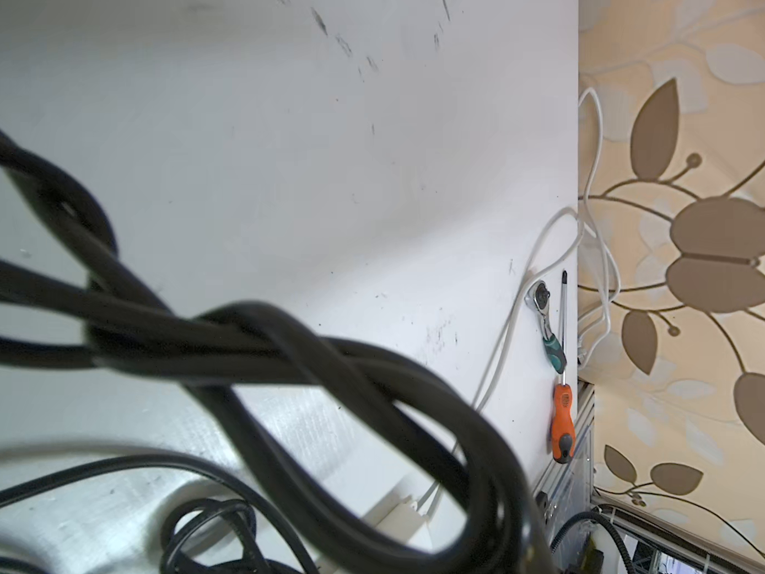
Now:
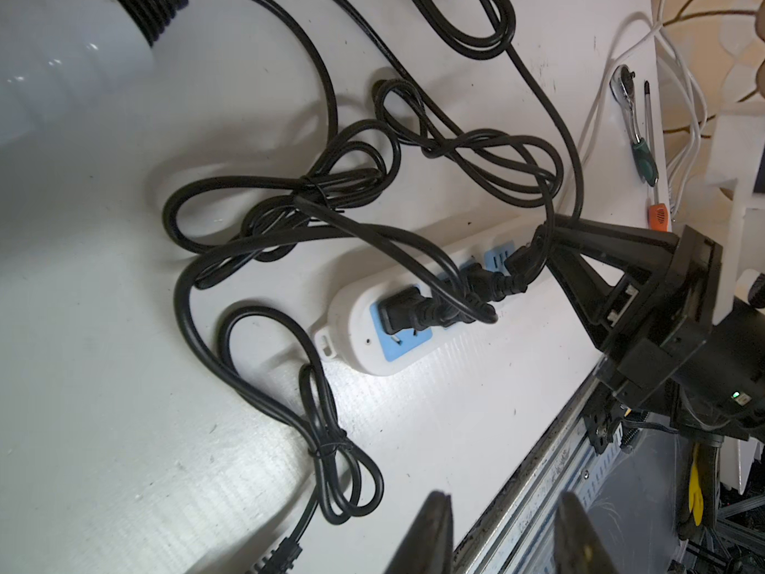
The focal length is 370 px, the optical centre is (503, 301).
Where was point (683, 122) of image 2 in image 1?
[596, 284]
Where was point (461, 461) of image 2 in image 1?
out of view
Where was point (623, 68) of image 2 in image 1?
[540, 284]
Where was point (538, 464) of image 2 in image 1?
out of view
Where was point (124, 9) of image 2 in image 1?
out of view
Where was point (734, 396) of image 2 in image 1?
out of view
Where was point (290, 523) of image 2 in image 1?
out of view
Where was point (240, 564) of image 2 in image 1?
out of view
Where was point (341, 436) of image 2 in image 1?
out of view
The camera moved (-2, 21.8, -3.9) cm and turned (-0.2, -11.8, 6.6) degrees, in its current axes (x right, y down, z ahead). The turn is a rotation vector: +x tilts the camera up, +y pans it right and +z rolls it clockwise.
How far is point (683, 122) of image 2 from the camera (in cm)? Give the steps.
In image 1: (596, 284)
Lens distortion: small, but non-square pixels can throw off triangulation
Depth ≈ 57.4 cm
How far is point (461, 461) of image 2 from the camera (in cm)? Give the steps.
In image 1: out of view, so can't triangulate
Depth ≈ 29.4 cm
